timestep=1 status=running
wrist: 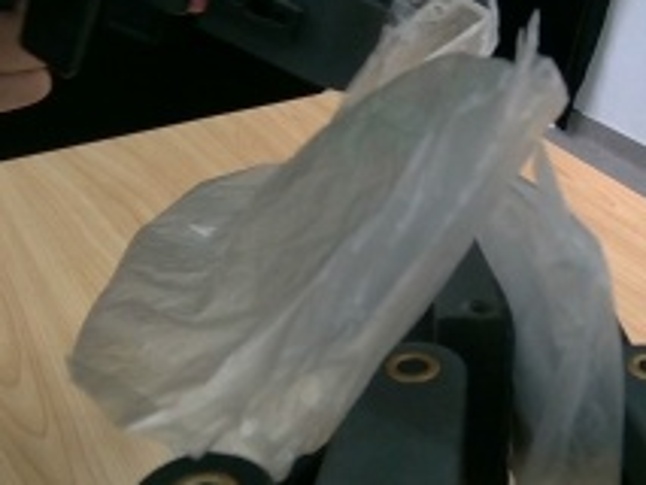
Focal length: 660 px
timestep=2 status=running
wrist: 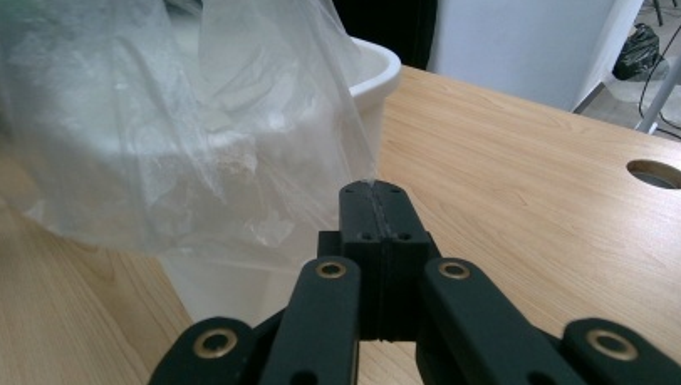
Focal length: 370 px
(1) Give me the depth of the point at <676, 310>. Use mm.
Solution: Looks like 234 mm.
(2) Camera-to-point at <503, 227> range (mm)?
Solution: Looks like 296 mm.
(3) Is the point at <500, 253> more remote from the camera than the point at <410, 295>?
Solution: Yes
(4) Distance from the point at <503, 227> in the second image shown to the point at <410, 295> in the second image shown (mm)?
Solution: Straight line: 245 mm.
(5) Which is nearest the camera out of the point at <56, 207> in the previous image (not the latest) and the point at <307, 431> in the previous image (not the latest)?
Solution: The point at <307, 431> in the previous image (not the latest), it seems.
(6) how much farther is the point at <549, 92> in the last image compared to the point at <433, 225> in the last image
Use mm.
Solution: 1347 mm farther.
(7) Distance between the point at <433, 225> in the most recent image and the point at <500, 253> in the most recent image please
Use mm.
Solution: They're about 54 mm apart.
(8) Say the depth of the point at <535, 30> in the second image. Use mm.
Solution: 1539 mm.
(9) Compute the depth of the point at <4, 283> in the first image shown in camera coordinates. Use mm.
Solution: The point at <4, 283> in the first image shown sits about 432 mm away.
